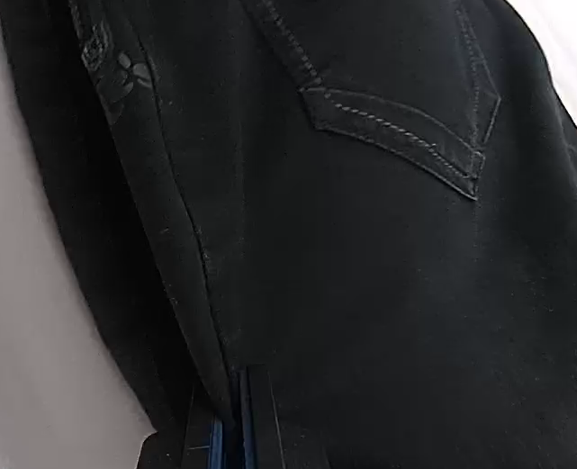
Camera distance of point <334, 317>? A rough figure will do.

14 centimeters

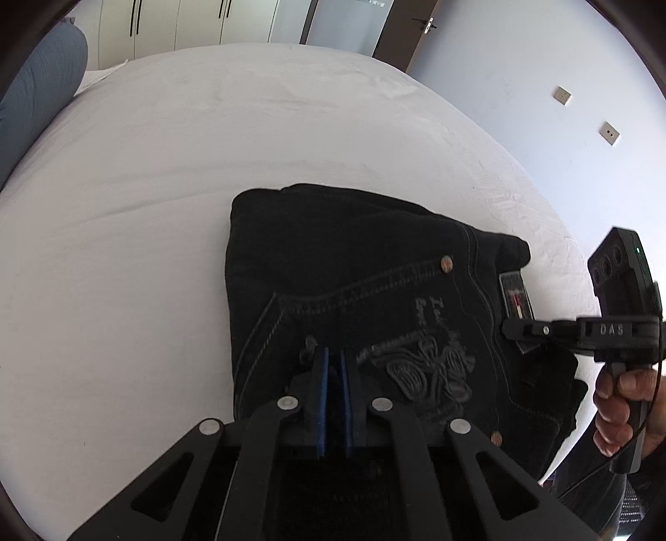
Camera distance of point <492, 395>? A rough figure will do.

14 centimeters

